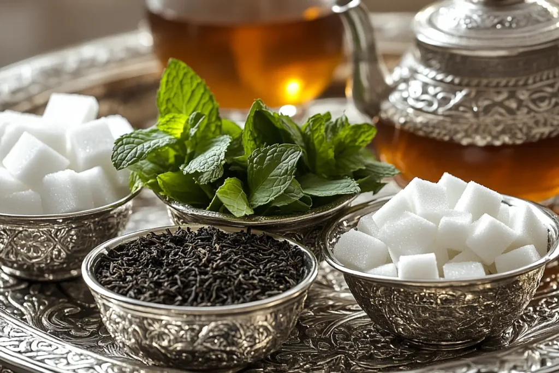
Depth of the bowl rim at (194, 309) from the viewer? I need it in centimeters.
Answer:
Around 37.8 centimeters.
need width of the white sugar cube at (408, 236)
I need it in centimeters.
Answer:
Probably around 1.6 centimeters.
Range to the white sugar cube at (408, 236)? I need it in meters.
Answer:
Around 0.405 meters.
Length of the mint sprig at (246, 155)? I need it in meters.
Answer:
I make the mint sprig at (246, 155) about 0.113 meters.
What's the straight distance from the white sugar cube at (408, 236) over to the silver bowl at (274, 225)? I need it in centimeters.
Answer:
They're about 5.7 centimeters apart.
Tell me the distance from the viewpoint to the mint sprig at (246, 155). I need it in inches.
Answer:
17.4 inches or so.
